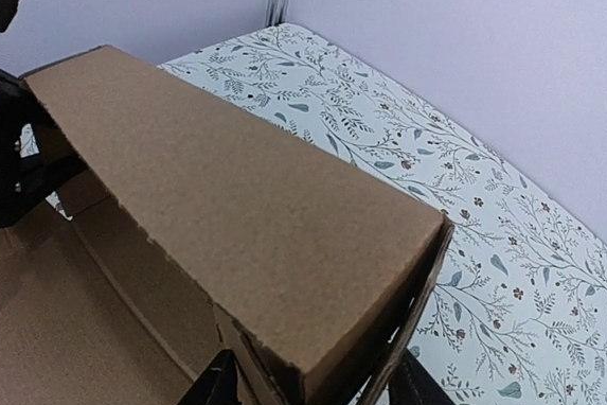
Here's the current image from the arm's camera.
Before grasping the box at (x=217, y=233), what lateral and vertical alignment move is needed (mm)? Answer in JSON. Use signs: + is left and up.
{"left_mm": 18, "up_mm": 49}
